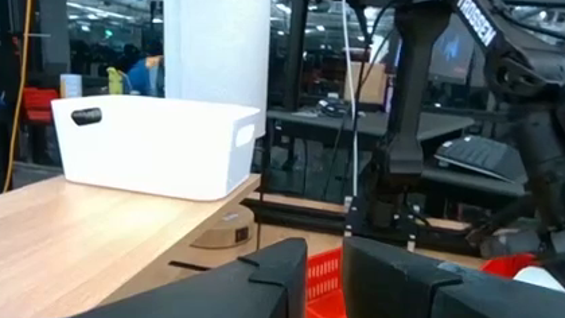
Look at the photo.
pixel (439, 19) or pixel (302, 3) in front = pixel (439, 19)
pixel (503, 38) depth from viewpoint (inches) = 18
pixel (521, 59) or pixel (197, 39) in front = pixel (521, 59)
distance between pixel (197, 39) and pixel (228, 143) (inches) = 9
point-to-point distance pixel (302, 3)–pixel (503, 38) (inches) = 46
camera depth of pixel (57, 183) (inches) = 19
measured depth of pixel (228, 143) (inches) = 17
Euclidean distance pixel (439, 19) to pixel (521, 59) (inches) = 8
